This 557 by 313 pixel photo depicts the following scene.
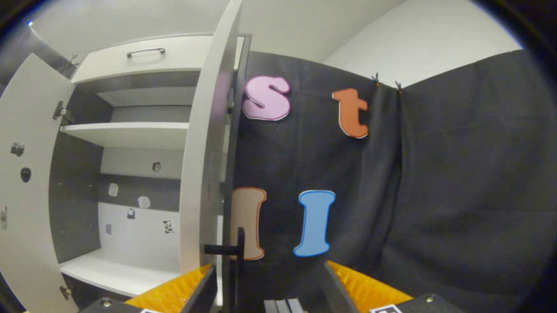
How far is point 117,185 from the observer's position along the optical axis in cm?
55.9

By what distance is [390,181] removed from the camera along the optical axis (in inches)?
32.28

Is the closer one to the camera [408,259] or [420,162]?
[408,259]

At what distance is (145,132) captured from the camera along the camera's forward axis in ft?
1.384

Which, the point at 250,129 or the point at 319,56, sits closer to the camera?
the point at 250,129

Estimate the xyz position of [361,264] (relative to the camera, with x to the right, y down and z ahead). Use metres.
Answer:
(0.388, 0.537, 0.744)

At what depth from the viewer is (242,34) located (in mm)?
479

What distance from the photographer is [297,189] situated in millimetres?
758

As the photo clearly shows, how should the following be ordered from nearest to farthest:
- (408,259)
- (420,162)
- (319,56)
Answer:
(408,259) < (420,162) < (319,56)

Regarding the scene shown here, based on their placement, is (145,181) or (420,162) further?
(420,162)

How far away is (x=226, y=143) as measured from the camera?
381 millimetres

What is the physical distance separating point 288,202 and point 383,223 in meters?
0.455

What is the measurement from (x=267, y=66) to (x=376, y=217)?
892 millimetres

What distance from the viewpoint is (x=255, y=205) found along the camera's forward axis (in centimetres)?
71.4

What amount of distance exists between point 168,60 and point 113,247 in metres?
0.739

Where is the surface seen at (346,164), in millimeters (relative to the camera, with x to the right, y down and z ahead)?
(278, 30, 808)

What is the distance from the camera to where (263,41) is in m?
1.704

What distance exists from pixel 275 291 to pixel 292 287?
0.254 feet

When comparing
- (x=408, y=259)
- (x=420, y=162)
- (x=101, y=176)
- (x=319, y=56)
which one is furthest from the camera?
(x=319, y=56)

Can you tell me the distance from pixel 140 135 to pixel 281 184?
1.679 feet

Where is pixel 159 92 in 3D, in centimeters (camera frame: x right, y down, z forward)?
(-35.9, -23.9, 52.6)

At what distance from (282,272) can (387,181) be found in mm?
628

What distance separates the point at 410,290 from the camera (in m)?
0.520
